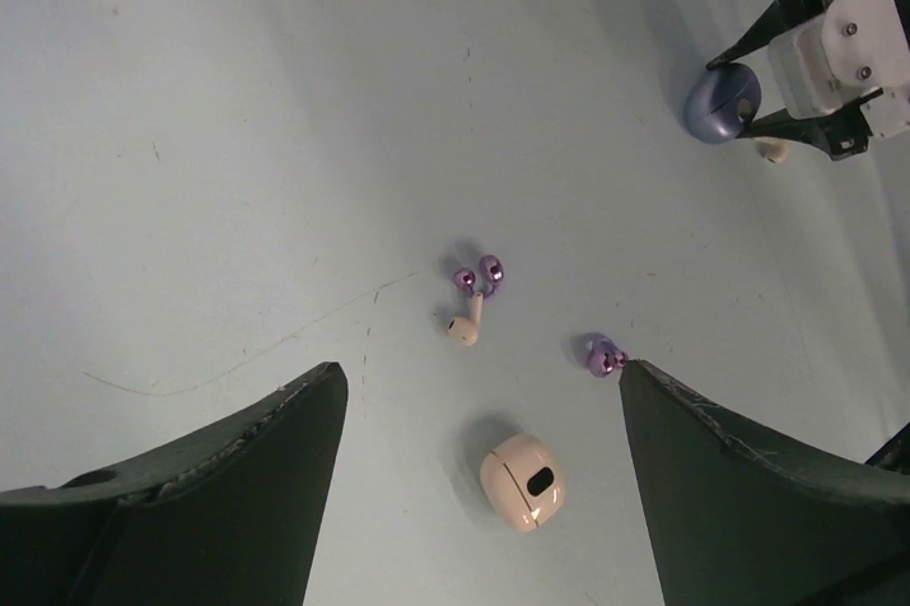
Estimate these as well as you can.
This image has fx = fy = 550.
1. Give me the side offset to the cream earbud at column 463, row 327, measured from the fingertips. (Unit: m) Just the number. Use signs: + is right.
-0.012
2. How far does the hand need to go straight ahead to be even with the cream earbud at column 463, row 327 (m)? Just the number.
0.111
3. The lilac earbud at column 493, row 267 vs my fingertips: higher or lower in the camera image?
higher
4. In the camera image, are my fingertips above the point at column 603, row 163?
no
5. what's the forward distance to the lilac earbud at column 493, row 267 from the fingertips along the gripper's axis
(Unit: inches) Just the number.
5.6
